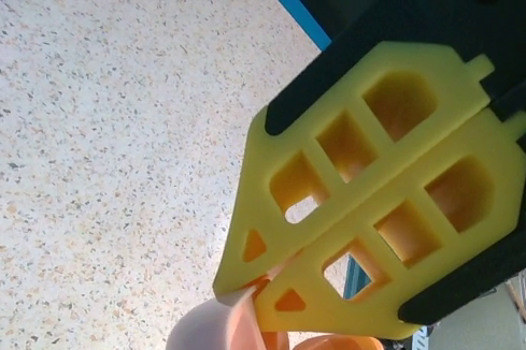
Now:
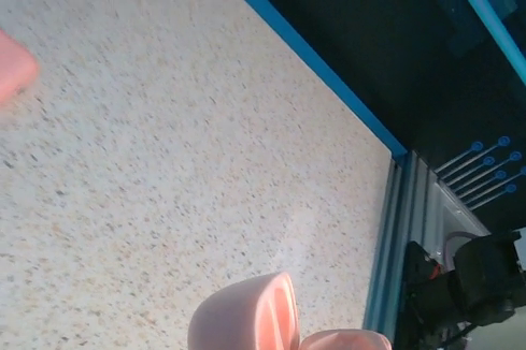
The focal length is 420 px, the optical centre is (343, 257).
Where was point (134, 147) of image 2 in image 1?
[98, 107]
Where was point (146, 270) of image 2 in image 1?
[121, 253]
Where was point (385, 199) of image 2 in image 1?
hidden
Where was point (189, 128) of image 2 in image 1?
[159, 83]
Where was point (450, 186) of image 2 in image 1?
hidden
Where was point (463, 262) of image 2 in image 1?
hidden
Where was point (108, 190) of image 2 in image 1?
[70, 160]
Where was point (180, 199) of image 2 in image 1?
[153, 169]
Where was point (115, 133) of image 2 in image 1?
[74, 90]
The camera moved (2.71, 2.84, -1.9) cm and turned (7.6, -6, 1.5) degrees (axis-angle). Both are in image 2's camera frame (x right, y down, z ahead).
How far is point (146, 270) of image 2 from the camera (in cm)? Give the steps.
In image 1: (121, 253)
Lens distortion: small
Corrected for the turn = (121, 253) rotated by (-7.6, 6, -1.5) degrees = (174, 313)
Disparity in y = 313 - 270 = 43 px
Pixels from centre = 313 - 257 = 56 px
Depth = (focal length * move down - pixels from centre * move ahead) / disparity = (420 * 2.84 - 56 * (-1.9)) / 43 = (1192.8 - (-106.4)) / 43 = 1299.2 / 43 = 30.2 cm
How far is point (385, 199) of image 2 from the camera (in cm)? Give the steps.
In image 1: hidden, so can't triangulate
Depth by eye ≈ 59.3 cm
